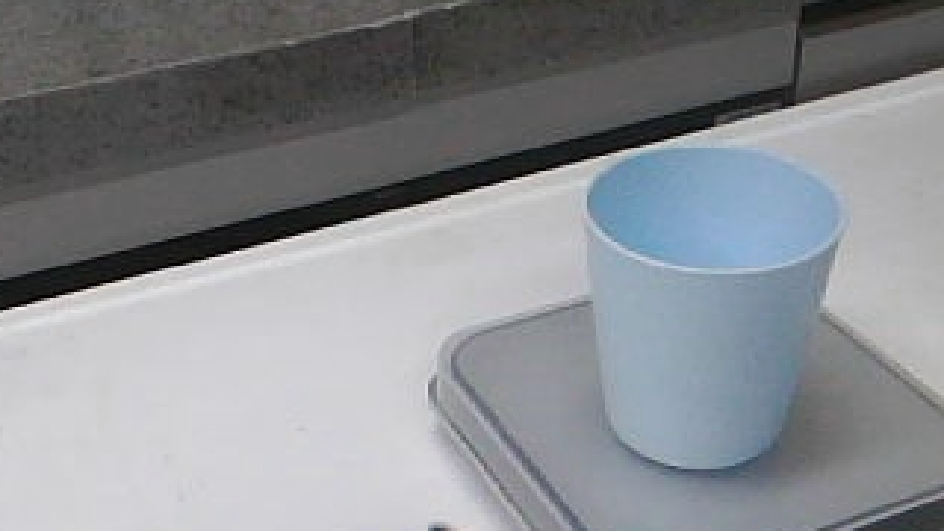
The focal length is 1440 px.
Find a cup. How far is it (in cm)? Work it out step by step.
Position in the image: (712, 237)
Edges: (713, 146), (713, 467)
Span in pixels = 467 - 146 = 321 px
Actual span ~ 10.1 cm
Distance from the camera = focal length * actual span / span in pixels = 1440 * 10.1 / 321 = 45.3 cm
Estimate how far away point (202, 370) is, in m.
0.579
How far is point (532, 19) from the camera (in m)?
0.651
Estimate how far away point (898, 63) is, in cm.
77.4
